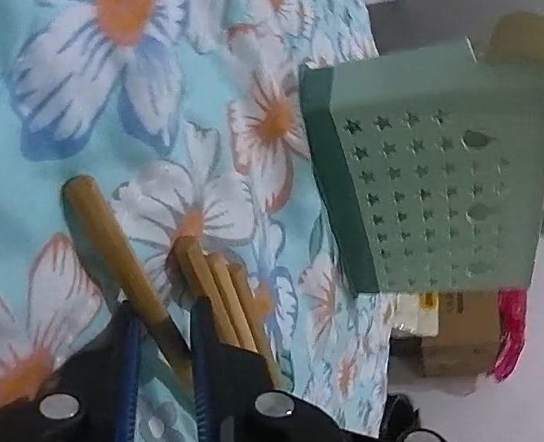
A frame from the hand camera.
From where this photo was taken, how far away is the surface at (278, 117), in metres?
Roughly 0.182 metres
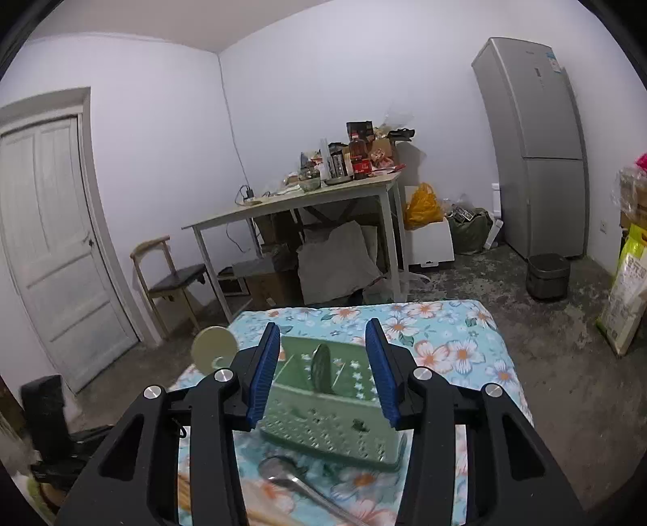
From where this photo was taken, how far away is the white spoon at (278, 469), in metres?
Roughly 0.215 metres
